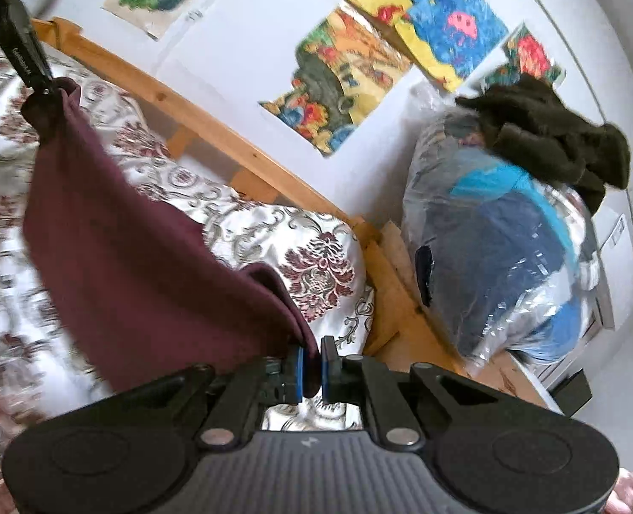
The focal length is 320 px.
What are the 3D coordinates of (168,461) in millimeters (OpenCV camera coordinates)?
(-26, 36, 43)

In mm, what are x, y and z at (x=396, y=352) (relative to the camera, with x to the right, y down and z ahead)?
(144, 171, 537)

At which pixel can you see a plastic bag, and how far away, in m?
(499, 272), 0.346 m

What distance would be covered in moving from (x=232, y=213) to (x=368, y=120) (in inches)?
16.88

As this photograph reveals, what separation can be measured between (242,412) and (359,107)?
817 mm

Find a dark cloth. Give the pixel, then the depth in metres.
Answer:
(554, 140), 0.457 metres

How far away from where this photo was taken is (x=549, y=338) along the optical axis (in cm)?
34.9

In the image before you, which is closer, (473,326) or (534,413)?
(534,413)

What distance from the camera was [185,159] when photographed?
2.325 ft

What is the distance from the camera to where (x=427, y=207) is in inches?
21.55

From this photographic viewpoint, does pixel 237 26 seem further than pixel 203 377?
Yes

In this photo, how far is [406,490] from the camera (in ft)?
0.13

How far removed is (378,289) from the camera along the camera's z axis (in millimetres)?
655

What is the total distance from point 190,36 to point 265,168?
42.3 centimetres

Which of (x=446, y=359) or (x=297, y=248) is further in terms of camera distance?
(x=297, y=248)

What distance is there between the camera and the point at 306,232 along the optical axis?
0.66 m

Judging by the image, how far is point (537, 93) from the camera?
0.48 metres

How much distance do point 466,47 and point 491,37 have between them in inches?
4.48

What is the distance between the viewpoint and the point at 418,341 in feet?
1.58

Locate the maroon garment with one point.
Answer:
[137, 281]
